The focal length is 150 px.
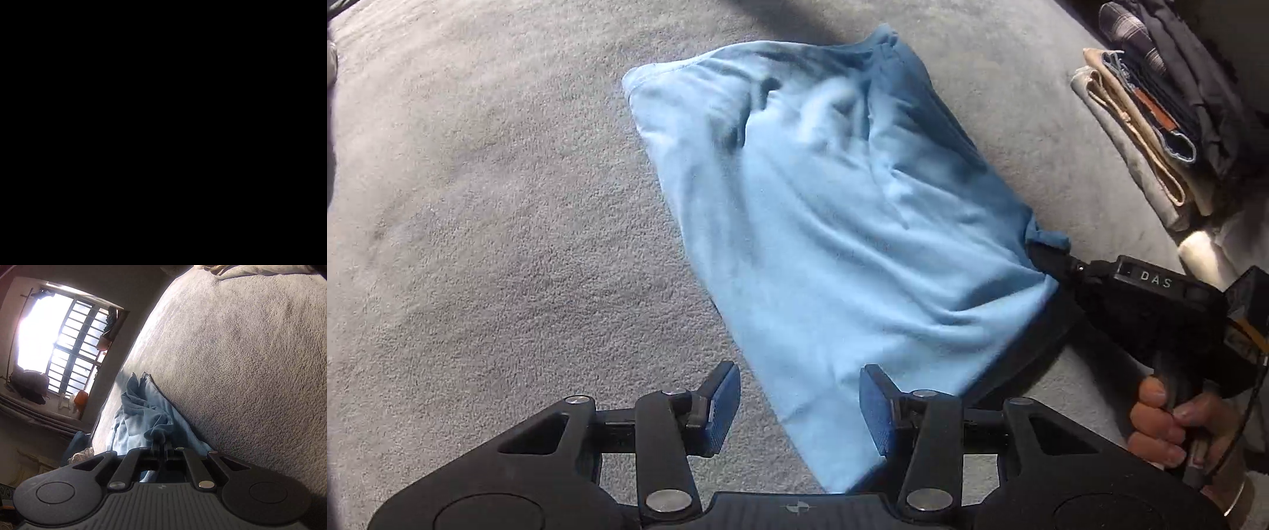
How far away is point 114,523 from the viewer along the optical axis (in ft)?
0.117

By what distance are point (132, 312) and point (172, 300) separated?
40.85 inches

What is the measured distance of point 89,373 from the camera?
216.6 cm

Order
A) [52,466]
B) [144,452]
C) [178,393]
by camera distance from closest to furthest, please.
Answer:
[144,452], [178,393], [52,466]

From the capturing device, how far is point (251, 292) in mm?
131

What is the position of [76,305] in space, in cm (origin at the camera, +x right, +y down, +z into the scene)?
(-125.1, -144.9, 158.5)

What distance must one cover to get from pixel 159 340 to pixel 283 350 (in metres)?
0.328

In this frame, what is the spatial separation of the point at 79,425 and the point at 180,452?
1886 mm

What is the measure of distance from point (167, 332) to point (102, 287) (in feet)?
4.406

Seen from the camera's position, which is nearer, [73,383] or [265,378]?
[265,378]

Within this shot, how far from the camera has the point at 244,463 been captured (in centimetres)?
6.8

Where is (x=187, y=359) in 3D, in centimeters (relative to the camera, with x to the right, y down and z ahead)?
(3.6, -6.7, 21.3)

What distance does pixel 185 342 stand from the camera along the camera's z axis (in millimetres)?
237

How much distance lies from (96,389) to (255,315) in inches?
67.75

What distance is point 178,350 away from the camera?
25.2 cm

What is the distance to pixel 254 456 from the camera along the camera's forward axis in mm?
88

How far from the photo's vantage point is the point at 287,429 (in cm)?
7.3

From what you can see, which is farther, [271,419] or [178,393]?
[178,393]

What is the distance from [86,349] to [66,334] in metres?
0.416

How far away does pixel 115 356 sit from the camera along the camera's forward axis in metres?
1.477

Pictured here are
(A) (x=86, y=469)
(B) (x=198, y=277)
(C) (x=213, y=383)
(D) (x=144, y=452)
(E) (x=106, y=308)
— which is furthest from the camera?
(E) (x=106, y=308)

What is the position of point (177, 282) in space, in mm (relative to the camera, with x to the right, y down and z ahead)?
(66, -563, 531)
